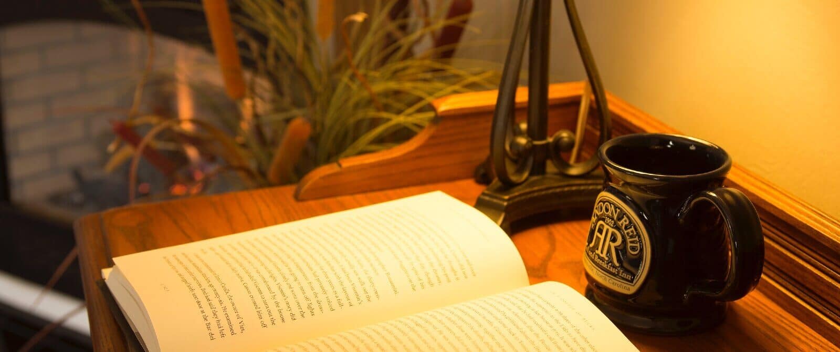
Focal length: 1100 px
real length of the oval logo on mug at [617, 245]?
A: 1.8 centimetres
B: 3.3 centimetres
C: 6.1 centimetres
C: 6.1 centimetres
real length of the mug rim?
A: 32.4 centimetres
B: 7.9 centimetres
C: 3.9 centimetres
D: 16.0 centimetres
B: 7.9 centimetres
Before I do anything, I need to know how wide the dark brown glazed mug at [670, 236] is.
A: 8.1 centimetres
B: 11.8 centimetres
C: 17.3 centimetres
B: 11.8 centimetres
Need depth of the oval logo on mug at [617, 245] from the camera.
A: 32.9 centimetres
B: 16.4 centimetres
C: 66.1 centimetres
C: 66.1 centimetres
